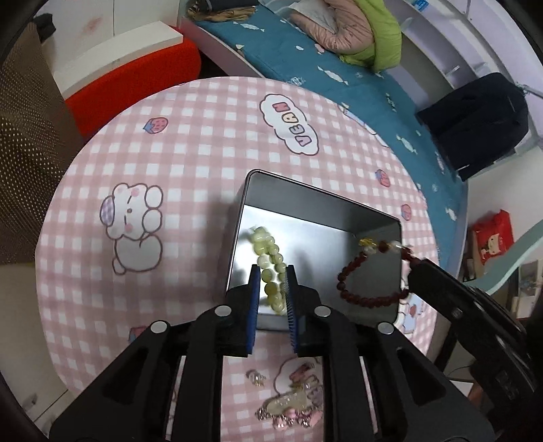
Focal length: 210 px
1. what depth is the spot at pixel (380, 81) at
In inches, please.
39.3
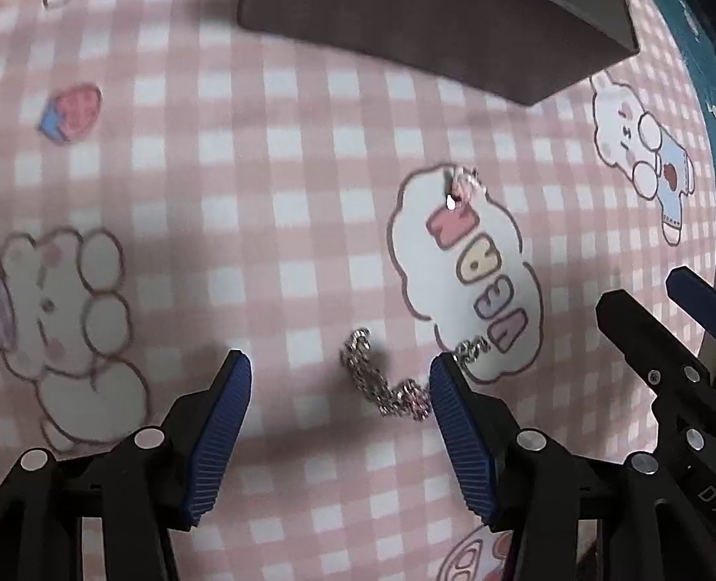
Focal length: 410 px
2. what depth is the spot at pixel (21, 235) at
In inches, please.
4.1
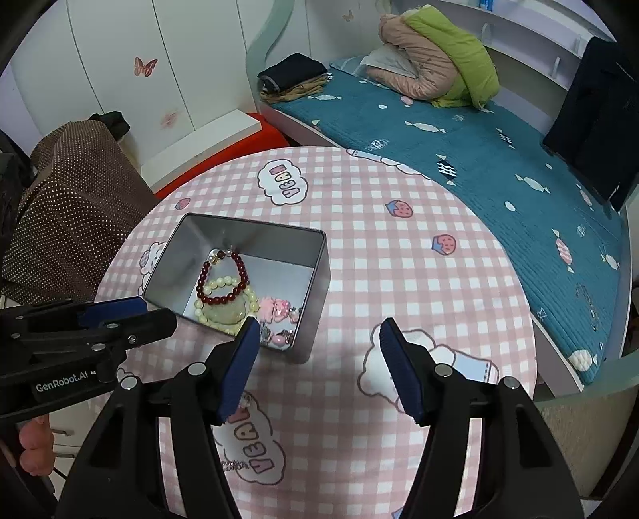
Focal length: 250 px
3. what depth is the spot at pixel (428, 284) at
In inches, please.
8.8
